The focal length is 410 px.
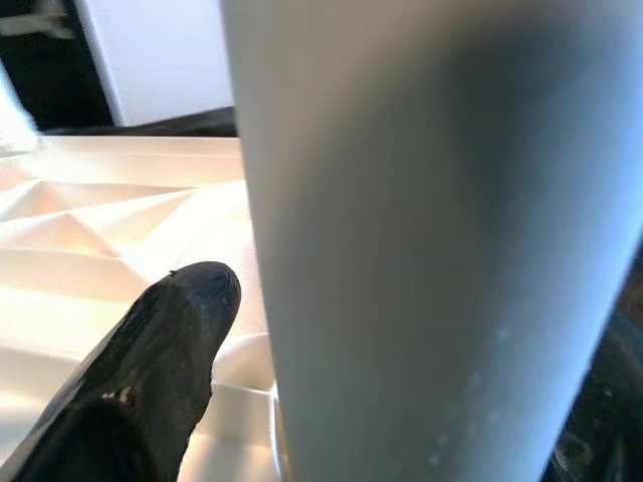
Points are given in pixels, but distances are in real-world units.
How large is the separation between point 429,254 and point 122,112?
2.367ft

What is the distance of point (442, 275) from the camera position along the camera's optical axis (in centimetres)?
5.4

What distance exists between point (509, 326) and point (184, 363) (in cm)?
5.2

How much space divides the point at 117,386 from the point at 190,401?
0.71 inches

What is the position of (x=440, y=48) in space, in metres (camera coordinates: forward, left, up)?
(0.062, -0.019, 0.029)

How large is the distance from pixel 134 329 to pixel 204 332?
0.014 metres

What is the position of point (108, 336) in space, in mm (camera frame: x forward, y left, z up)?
(67, 36, -17)

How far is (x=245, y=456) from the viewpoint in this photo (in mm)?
105

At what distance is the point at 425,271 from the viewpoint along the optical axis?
0.055 m

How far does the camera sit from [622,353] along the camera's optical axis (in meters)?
0.055

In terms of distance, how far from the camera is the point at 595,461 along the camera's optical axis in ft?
0.189

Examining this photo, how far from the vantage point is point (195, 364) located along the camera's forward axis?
2.86 inches

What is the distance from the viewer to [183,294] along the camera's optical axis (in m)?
0.073

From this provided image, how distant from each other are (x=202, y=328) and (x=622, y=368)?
67mm

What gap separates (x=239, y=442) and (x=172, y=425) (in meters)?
0.047

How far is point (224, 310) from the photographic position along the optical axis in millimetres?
84

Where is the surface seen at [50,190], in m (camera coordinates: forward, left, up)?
(0.313, 0.211, 0.037)

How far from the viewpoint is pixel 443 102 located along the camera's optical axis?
2.48 inches
